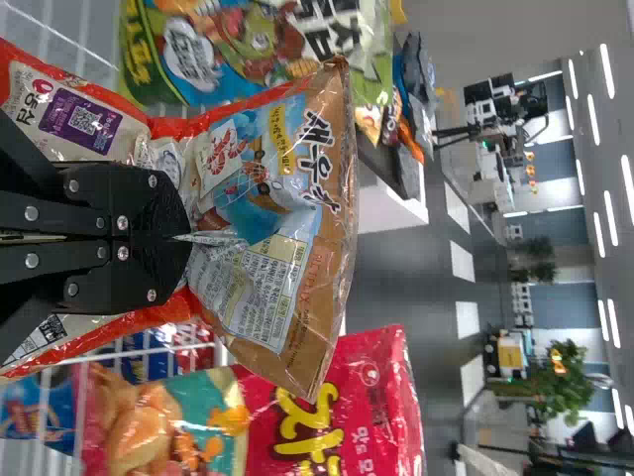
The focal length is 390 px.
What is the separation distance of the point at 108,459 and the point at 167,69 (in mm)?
268

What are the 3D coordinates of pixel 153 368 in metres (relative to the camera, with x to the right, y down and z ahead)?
(-0.141, 0.111, 0.324)

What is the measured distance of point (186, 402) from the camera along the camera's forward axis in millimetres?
254

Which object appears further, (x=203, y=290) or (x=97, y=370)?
(x=97, y=370)

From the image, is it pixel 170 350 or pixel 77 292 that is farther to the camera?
pixel 170 350

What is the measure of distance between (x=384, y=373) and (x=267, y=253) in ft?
0.566

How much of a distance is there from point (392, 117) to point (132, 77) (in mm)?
1141

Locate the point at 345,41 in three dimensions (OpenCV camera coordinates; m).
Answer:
(0.019, -0.152, 0.303)

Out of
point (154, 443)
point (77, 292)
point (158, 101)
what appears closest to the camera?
point (77, 292)

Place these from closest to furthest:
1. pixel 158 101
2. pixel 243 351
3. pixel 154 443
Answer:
pixel 243 351, pixel 154 443, pixel 158 101

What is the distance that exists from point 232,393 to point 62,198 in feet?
0.617

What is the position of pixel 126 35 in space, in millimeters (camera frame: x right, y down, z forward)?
(-147, -152, 292)

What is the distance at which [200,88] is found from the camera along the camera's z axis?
30.0cm

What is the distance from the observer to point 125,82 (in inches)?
11.71

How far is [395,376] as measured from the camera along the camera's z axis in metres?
0.289

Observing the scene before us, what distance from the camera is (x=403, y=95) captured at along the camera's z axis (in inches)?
55.76

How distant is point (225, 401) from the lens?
0.260m

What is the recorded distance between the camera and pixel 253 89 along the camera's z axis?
30.0cm

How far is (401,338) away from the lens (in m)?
0.311

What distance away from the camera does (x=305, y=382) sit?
16.7cm

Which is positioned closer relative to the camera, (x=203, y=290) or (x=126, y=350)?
(x=203, y=290)

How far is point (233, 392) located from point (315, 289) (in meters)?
0.141

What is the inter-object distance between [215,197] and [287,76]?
0.165 meters
